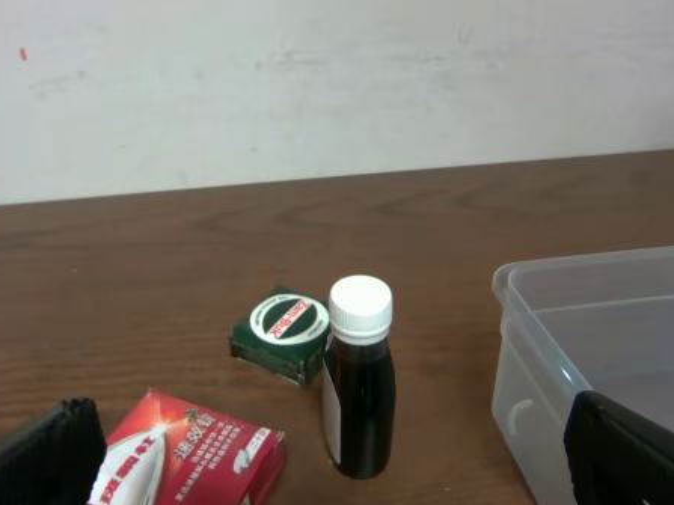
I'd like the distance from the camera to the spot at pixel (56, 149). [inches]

The distance between the lens and the spot at pixel (56, 149) is 21.4 inches.

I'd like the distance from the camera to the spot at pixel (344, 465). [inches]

The distance between the lens and the spot at pixel (344, 465) is 10.6 inches.

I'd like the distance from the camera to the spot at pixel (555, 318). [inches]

The distance between the lens and the spot at pixel (555, 318) is 10.6 inches.

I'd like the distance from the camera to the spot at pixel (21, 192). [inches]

The distance between the lens and the spot at pixel (21, 192) is 22.1 inches.

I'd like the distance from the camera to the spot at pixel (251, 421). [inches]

The distance between the lens and the spot at pixel (251, 421) is 12.1 inches.

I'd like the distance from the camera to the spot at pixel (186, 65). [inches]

The distance between the lens and the spot at pixel (186, 65) is 20.4 inches.

